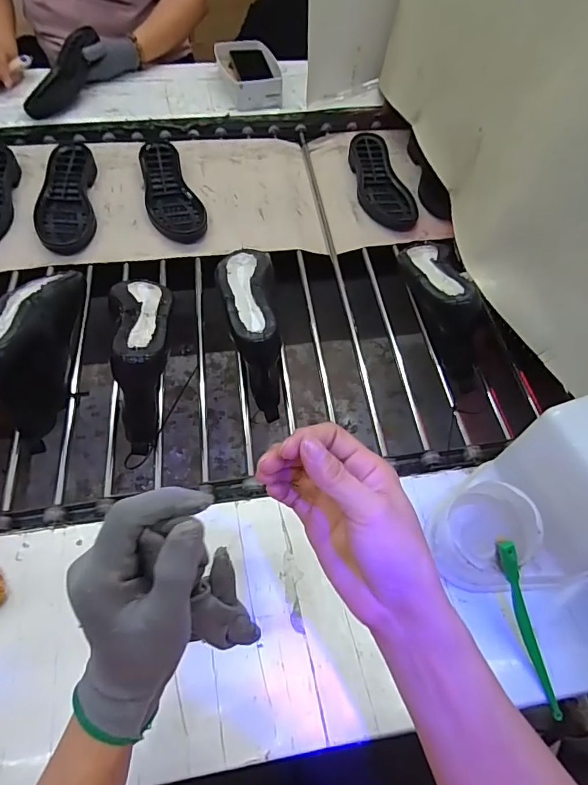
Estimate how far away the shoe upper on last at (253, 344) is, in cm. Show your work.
Edges: (248, 249), (267, 423)
Physical size parallel to the image plane ≈ 25.7 cm
Apparent size = √((267 - 248)² + (423 - 249)²) = 175 px
Focal length ≈ 450 px
Distance from the camera = focal length × physical size / apparent size = 450 × 25.7 / 175 = 66.1 cm
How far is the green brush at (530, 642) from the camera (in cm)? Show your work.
Edges: (504, 540), (555, 720)
Physical size parallel to the image plane ≈ 17.4 cm
Apparent size = √((555 - 504)² + (720 - 540)²) = 187 px
Distance from the camera = focal length × physical size / apparent size = 450 × 17.4 / 187 = 41.9 cm
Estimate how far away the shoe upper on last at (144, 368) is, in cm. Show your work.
Edges: (140, 281), (140, 456)
Physical size parallel to the image plane ≈ 23.5 cm
Apparent size = 456 - 281 = 175 px
Distance from the camera = focal length × physical size / apparent size = 450 × 23.5 / 175 = 60.4 cm
